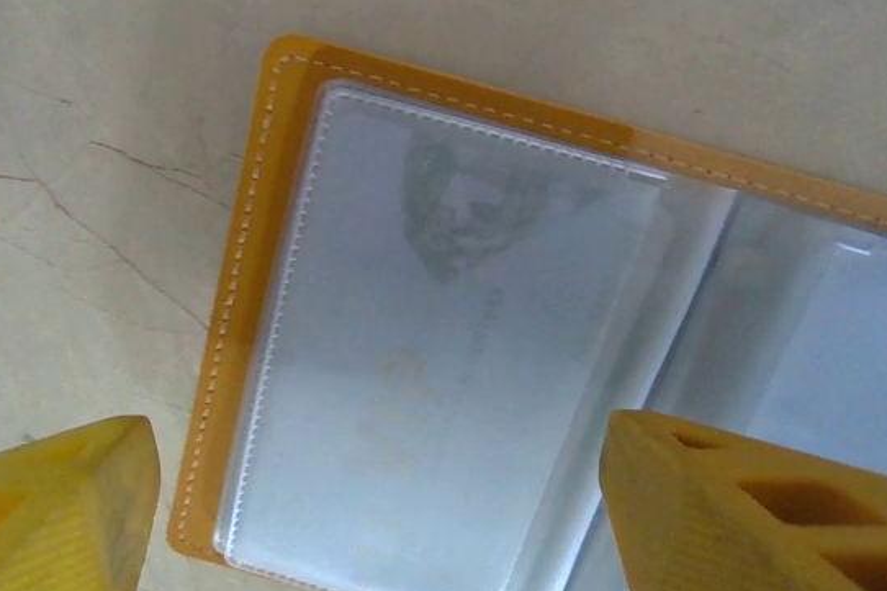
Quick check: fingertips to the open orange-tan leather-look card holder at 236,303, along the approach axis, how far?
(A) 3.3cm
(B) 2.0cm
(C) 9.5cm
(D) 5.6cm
(A) 3.3cm
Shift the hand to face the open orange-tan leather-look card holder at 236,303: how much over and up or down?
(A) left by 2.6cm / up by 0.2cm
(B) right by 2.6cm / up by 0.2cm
(A) left by 2.6cm / up by 0.2cm
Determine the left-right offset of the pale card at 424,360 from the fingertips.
Right by 0.8cm.
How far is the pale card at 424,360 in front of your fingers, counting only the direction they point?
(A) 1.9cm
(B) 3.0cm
(A) 1.9cm
